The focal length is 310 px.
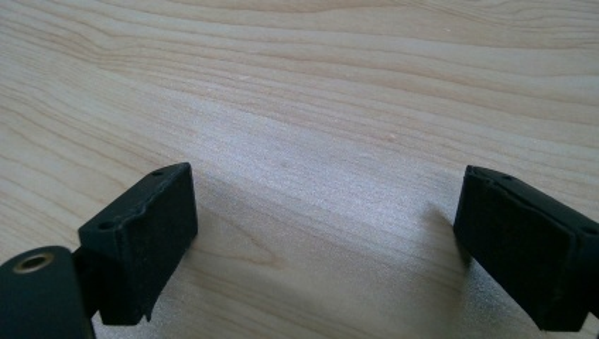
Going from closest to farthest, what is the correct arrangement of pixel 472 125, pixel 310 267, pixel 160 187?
1. pixel 160 187
2. pixel 310 267
3. pixel 472 125

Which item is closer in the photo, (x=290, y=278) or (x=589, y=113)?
(x=290, y=278)

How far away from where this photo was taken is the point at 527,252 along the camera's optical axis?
6.5cm

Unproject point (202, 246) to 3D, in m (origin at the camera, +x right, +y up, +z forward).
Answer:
(-0.031, -0.025, 0.097)

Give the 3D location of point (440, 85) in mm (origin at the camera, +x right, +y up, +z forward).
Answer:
(58, 35, 127)

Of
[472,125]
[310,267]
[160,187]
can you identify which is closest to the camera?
[160,187]

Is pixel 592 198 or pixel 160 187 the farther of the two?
pixel 592 198

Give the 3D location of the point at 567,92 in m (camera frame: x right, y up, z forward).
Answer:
(0.110, 0.031, 0.125)

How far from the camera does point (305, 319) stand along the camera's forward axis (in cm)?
8.8

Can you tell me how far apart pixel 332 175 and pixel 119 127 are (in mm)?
84

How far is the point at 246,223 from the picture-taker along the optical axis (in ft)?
0.331

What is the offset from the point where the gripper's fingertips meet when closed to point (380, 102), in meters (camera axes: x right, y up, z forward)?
(0.024, 0.033, 0.010)

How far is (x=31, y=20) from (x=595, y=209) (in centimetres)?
24.6

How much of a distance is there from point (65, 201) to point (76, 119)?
0.035 m

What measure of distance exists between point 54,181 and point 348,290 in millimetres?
108

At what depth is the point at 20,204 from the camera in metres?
0.104

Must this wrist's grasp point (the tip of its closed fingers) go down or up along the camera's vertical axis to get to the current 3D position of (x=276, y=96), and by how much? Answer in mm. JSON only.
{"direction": "up", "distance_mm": 36}

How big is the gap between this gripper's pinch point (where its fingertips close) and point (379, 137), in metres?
0.028

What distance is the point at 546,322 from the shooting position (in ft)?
0.203

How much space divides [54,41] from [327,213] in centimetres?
14.6

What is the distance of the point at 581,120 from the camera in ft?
0.390

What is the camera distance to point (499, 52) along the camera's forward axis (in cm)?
13.5

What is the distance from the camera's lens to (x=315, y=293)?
9.1 centimetres

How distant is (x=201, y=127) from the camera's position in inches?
4.63

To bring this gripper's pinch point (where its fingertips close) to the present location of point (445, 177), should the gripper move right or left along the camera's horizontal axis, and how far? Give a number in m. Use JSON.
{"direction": "right", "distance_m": 0.043}

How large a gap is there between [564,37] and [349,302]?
6.05 inches

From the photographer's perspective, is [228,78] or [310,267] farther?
[228,78]
